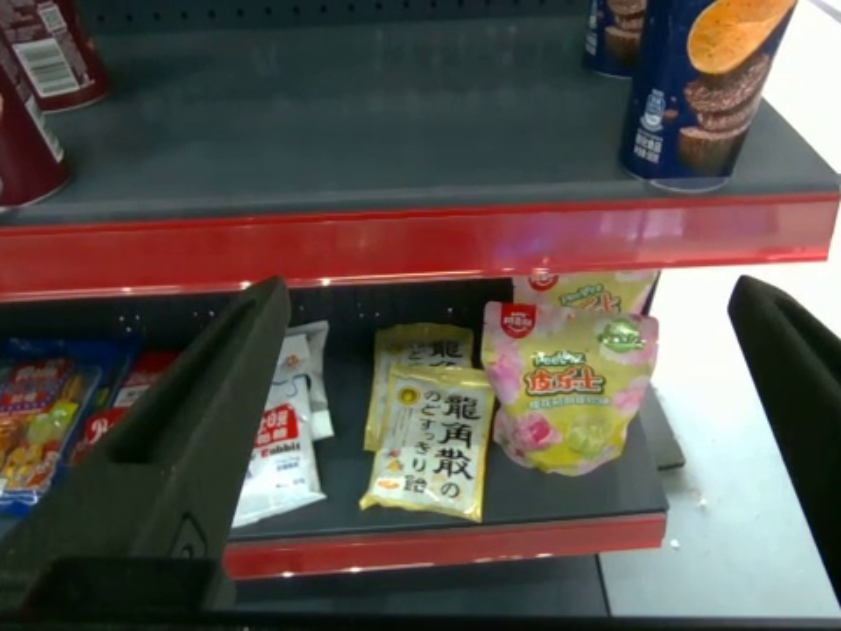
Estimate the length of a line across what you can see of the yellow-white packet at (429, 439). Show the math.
Real size: about 12.3 cm
Edges: (384, 434), (485, 446)
Size in pixels = sqrt((485 - 384)^2 + (446 - 434)^2) = 102 px
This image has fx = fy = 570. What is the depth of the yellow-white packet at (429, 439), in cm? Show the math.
Distance = focal length * real size / size in pixels = 570 * 12.3 / 102 = 68.7 cm
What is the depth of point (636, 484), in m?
0.694
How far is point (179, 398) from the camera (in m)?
0.090
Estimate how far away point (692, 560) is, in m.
1.124
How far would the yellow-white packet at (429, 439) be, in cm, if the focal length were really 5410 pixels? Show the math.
Distance = focal length * real size / size in pixels = 5410 * 12.3 / 102 = 652.4 cm
